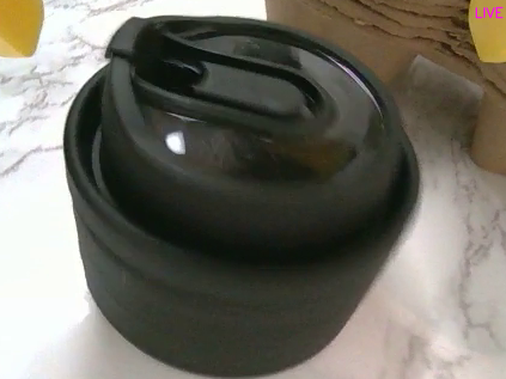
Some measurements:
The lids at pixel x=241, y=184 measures 6.7 centimetres across.
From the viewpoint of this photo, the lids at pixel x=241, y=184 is 9.0 centimetres away.
